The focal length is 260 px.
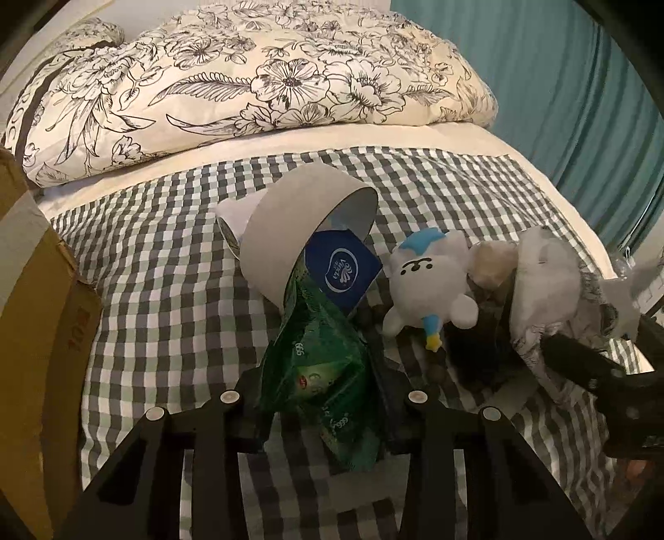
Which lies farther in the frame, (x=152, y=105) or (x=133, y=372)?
(x=152, y=105)

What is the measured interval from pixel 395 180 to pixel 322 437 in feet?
0.742

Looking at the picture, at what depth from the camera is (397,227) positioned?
197mm

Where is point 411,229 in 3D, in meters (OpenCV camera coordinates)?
(0.073, -0.045, 0.196)

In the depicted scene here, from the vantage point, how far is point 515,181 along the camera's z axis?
25.2cm

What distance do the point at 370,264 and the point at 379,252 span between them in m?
0.035

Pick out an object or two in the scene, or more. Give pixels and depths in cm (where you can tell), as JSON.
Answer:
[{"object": "cardboard box", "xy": [37, 316]}, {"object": "floral pouch", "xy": [540, 291]}, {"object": "grey round container", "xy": [291, 233], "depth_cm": 9.9}, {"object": "green foil packet", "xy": [320, 370], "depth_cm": 9.0}, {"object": "blue tissue pack", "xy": [342, 268], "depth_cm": 14.2}, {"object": "bed", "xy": [174, 274], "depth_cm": 16.3}]

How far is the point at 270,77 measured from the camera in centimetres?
24.4

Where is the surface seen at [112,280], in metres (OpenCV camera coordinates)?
(-0.171, -0.004, 0.158)

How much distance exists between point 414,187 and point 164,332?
0.792 feet

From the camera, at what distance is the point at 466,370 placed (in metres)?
0.128

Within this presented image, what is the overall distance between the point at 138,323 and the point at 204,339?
0.181 feet

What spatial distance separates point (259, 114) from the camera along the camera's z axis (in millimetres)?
267

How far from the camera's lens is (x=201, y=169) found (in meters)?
0.244

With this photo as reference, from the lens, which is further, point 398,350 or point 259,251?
point 398,350

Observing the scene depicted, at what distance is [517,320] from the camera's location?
0.350ft

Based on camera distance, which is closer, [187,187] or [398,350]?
[398,350]

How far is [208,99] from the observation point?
0.233 m
